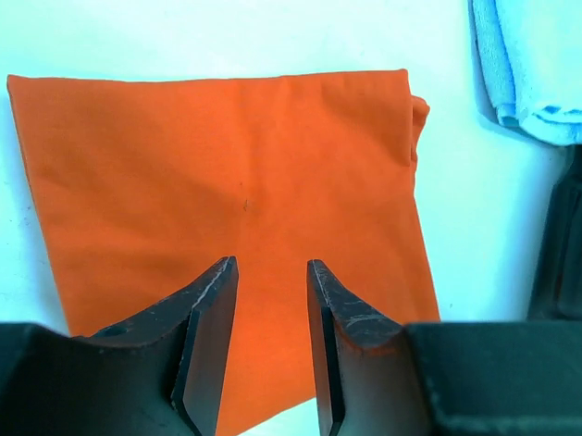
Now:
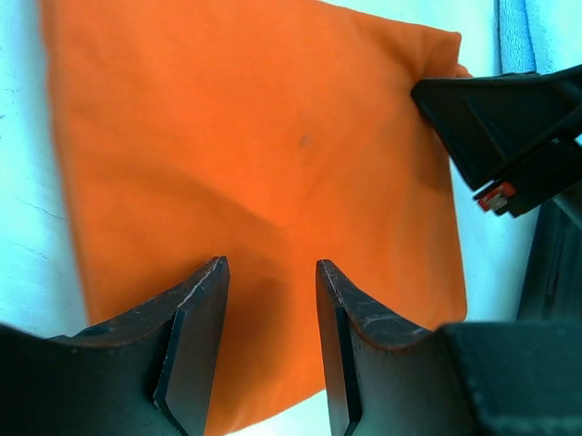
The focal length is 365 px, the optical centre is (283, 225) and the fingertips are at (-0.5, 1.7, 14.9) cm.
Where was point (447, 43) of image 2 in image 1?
[394, 81]
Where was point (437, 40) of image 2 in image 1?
[382, 81]
